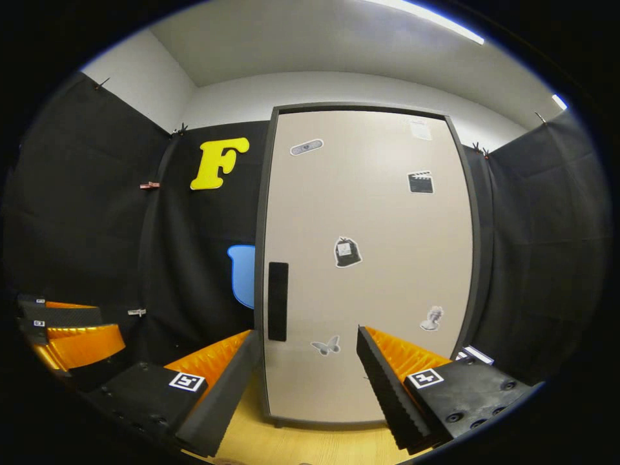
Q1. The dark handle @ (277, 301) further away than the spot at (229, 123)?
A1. No.

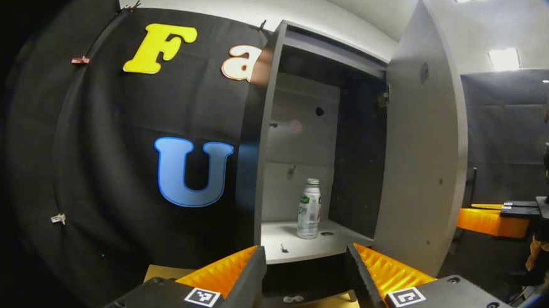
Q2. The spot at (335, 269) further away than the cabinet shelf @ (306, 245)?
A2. Yes.

